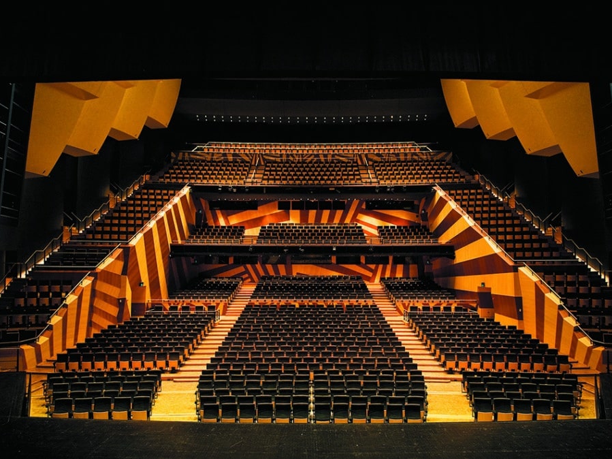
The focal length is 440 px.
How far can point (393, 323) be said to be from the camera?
16.3 meters

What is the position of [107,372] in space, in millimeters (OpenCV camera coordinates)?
(-3814, 2747, 8497)

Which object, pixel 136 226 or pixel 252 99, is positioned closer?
pixel 136 226

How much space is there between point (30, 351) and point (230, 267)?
1516 centimetres

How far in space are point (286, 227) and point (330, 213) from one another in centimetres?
324

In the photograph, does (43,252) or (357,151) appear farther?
(357,151)

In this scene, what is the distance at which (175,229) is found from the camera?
2128cm

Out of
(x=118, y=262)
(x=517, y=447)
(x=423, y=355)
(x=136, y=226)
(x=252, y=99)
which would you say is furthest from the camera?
(x=252, y=99)

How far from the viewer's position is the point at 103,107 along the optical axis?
55.1ft

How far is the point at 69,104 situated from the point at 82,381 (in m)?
9.99

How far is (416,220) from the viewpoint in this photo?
87.0 ft

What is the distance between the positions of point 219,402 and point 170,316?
9125mm

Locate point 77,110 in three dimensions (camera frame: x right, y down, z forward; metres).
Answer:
(-7.55, -3.92, 14.57)

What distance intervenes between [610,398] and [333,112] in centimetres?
2179

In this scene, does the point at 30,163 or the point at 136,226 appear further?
the point at 136,226

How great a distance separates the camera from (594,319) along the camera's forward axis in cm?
1262

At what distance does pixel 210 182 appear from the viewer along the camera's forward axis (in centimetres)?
2422

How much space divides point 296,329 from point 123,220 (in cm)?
1046

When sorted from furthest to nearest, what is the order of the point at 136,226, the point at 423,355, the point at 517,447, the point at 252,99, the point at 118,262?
the point at 252,99 → the point at 136,226 → the point at 118,262 → the point at 423,355 → the point at 517,447

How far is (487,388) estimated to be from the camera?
789cm

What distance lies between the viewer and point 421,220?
1023 inches

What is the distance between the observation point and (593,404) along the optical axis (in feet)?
26.8

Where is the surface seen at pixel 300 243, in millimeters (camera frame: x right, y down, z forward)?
(-262, 681, 21484)
